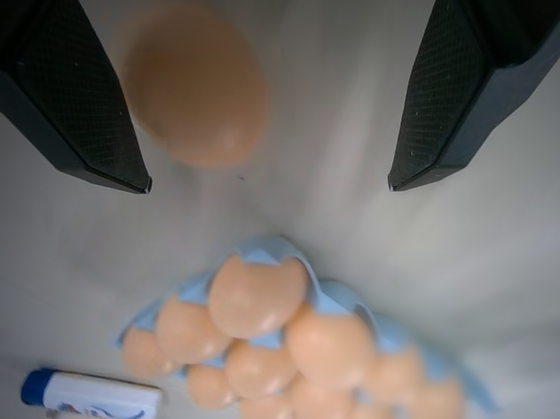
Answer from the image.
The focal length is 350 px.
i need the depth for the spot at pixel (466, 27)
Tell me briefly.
5.8 cm, roughly.
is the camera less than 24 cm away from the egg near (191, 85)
yes
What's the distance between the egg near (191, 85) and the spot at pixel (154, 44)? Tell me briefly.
Close to 1.4 cm.
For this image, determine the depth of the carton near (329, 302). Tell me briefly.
The camera is 17.5 cm from the carton near (329, 302).
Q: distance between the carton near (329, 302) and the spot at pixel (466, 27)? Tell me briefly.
The distance is about 14.0 cm.
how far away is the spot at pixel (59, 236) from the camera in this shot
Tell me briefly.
Depth: 20.0 cm.
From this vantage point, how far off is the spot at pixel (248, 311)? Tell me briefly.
Roughly 15.9 cm from the viewpoint.
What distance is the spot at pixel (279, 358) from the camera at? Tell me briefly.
Somewhere near 20.2 cm.
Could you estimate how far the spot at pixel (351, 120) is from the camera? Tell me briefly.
It's about 13.6 cm away.
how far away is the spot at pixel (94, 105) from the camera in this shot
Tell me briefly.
I'd estimate 7.6 cm.
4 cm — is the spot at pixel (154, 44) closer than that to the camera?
no
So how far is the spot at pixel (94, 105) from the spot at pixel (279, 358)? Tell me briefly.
About 17.1 cm apart.
